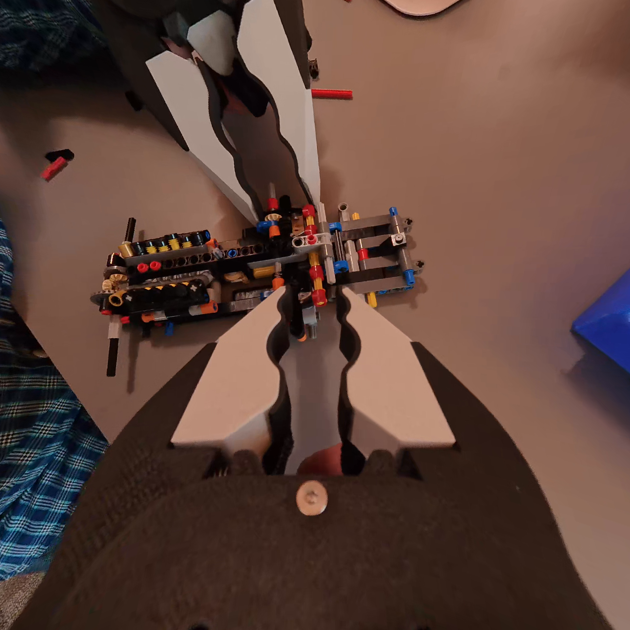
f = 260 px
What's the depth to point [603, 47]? 216 mm
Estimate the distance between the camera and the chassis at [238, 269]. 175 mm
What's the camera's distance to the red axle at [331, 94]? 226 mm
